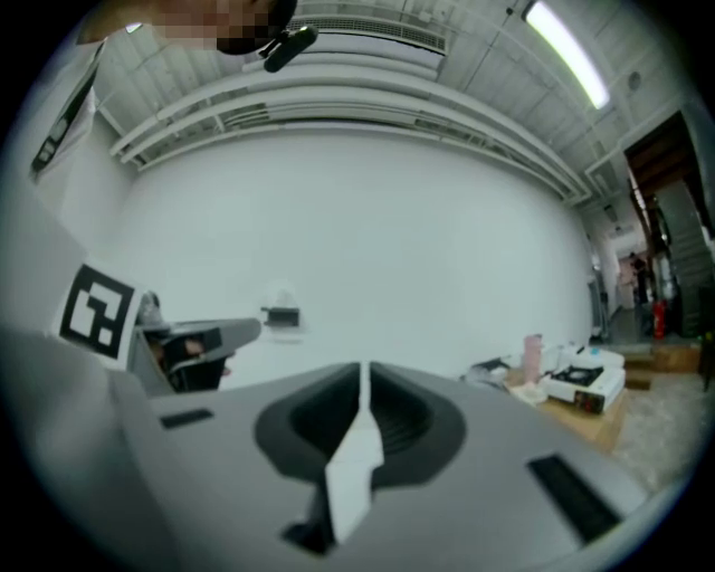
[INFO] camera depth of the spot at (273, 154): 1019 mm.
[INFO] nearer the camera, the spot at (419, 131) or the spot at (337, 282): The spot at (337, 282).
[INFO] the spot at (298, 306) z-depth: 847 mm.
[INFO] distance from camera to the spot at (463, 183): 1175 mm.
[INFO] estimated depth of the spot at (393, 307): 905 mm.
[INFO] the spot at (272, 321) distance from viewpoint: 805 mm.
